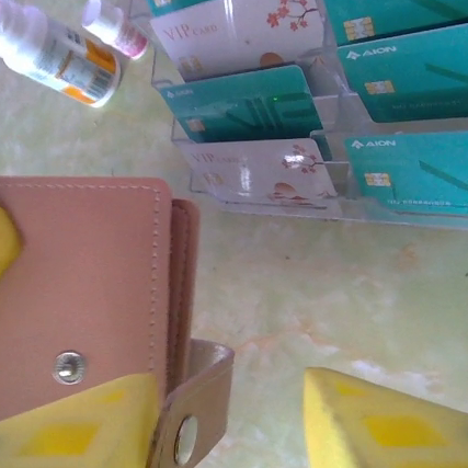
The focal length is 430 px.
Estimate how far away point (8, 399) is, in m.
0.115
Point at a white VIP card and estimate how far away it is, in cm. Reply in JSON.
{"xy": [263, 25], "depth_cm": 18.2}
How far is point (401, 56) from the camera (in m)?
0.156
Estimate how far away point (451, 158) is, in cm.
16.7
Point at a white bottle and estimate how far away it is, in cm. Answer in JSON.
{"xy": [36, 46], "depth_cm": 31.6}
